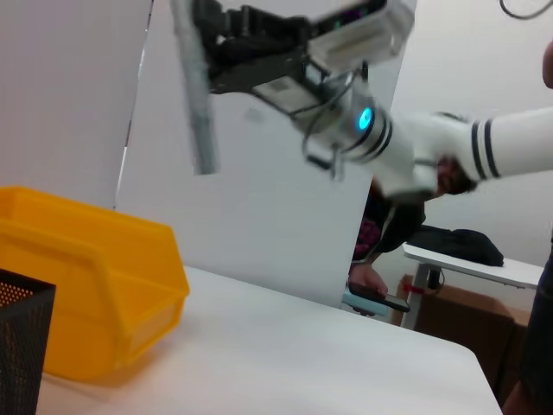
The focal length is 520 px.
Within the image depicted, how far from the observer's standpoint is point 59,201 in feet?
1.847

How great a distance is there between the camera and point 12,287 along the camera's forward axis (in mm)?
349

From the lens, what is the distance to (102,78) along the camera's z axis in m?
0.757

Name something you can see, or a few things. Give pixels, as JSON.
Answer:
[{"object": "grey art knife", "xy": [194, 95]}]

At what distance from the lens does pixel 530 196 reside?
269.8cm

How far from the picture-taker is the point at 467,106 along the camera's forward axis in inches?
104.87

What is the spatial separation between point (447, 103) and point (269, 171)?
208.9cm

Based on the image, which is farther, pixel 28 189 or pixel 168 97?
pixel 168 97

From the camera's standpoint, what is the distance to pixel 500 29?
260.0 centimetres

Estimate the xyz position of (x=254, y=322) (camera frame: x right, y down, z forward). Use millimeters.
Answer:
(-21, 145, 673)

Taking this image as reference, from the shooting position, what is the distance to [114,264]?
0.551 metres

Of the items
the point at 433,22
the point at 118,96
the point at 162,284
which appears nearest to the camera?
the point at 162,284

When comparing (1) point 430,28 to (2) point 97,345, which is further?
(1) point 430,28

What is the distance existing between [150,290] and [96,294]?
5.02 inches

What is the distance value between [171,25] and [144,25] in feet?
0.137

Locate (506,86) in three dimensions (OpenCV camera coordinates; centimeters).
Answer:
(116.8, -60.9, 263.2)

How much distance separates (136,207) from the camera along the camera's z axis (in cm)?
87.8

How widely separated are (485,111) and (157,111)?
87.43 inches
